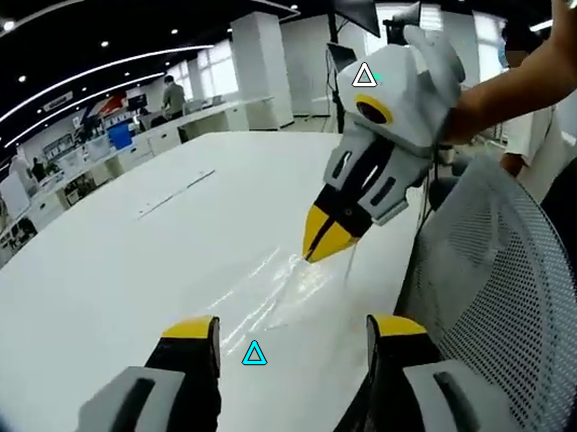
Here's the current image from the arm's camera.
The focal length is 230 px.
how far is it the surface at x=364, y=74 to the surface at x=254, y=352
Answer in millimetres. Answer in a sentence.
As the crow flies, the surface at x=364, y=74 to the surface at x=254, y=352 is 263 mm.
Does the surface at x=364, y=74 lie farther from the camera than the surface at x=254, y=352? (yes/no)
No.
